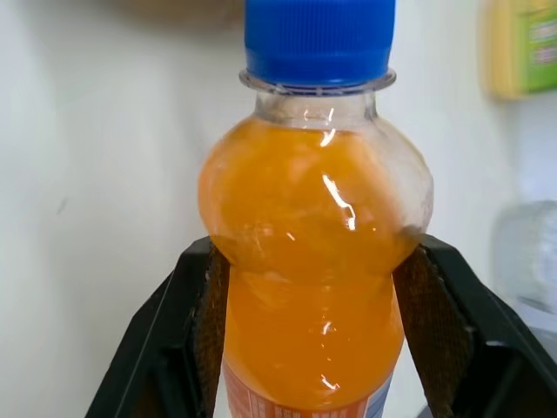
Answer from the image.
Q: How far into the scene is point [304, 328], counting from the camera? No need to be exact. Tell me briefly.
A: The depth is 84 mm.
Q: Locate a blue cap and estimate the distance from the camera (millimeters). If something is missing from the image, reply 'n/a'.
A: [319, 43], 59 mm
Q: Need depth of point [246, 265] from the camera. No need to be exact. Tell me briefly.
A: Point [246, 265] sits about 79 mm away.
